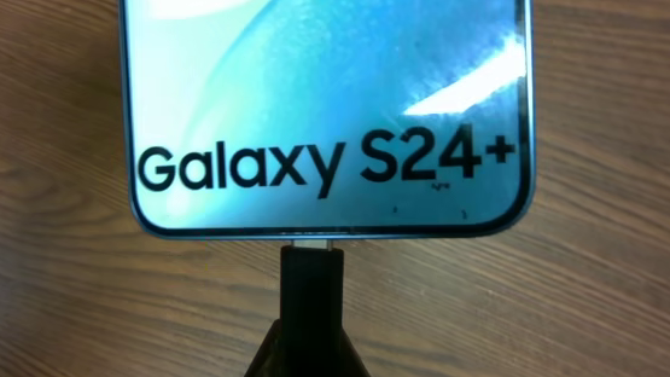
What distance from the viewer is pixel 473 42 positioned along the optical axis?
0.065 meters

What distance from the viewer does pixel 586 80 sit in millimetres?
276

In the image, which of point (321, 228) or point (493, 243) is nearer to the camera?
point (321, 228)

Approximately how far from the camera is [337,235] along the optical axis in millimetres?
68

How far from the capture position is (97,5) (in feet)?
1.062

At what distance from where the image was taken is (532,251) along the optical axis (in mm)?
258

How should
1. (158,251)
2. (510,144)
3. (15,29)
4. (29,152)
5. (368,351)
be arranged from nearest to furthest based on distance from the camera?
(510,144) < (368,351) < (158,251) < (29,152) < (15,29)

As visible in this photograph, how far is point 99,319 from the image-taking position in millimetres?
275

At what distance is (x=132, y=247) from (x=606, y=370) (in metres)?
0.326

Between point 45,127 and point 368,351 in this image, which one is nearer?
point 368,351

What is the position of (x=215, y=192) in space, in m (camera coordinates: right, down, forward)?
(-0.022, 0.001, 0.072)

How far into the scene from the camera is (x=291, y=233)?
69 millimetres

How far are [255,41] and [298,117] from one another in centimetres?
1.6

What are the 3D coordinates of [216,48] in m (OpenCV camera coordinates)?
(-0.021, -0.025, 0.070)

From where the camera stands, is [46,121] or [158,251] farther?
[46,121]

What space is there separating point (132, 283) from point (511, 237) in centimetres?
26.7

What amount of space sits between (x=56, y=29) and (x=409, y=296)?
0.359 meters

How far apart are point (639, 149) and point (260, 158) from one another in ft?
0.948

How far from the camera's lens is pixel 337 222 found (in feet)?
0.223

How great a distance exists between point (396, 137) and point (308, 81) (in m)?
0.018

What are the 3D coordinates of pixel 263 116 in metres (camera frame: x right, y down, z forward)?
(-0.013, -0.013, 0.069)

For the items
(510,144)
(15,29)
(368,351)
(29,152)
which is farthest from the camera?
(15,29)

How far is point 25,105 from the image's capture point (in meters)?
0.313
